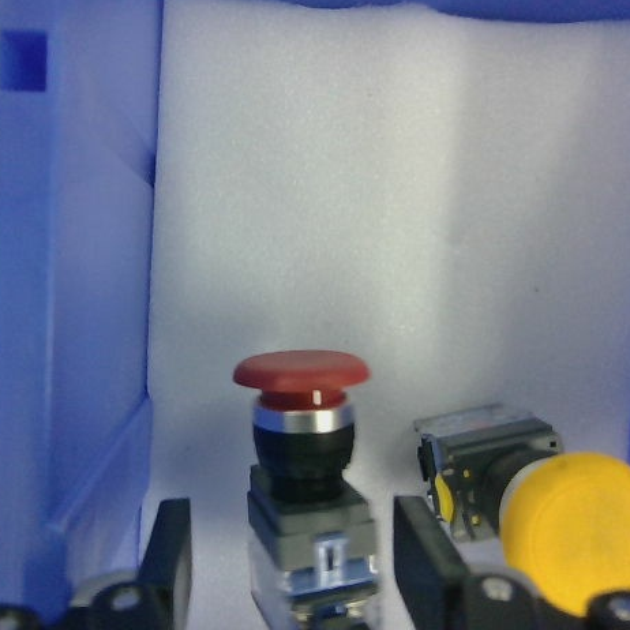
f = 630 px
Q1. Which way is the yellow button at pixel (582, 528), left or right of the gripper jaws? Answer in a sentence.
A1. In this image, the yellow button at pixel (582, 528) sits on the gripper's right.

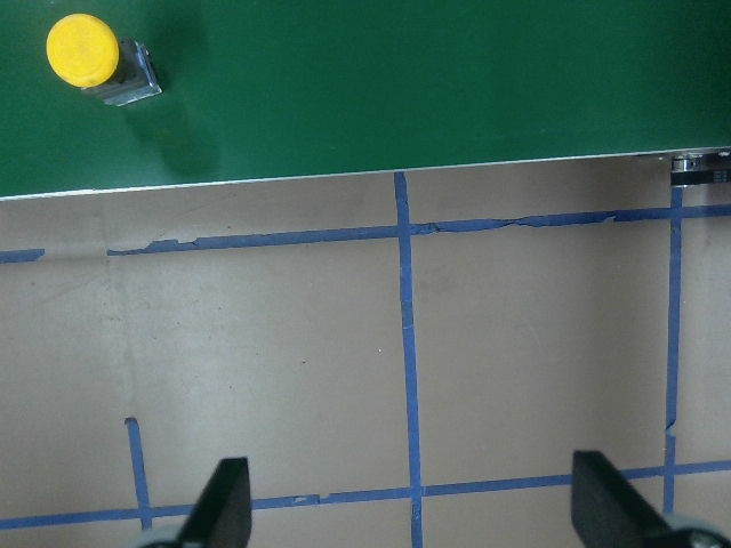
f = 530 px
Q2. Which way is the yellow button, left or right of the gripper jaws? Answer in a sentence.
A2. In this image, the yellow button sits on the gripper's left.

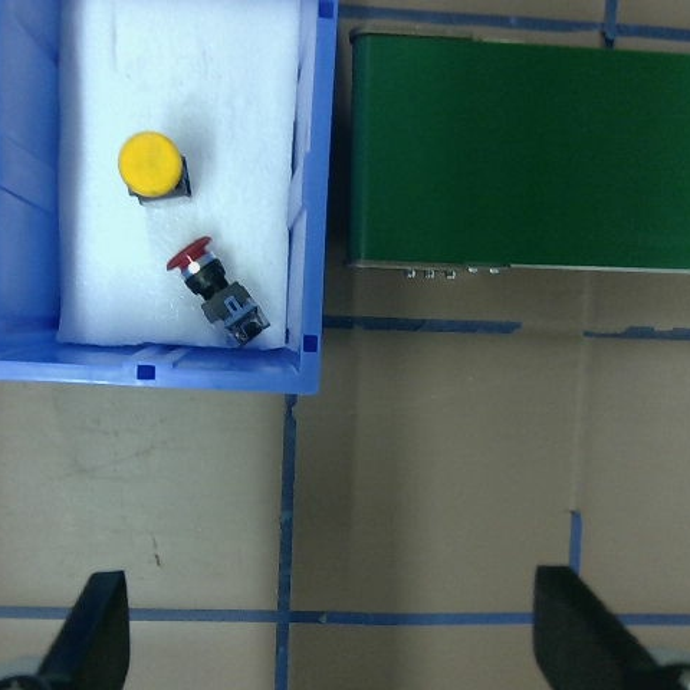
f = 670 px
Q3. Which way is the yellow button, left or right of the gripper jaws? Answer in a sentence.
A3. In this image, the yellow button sits on the gripper's left.

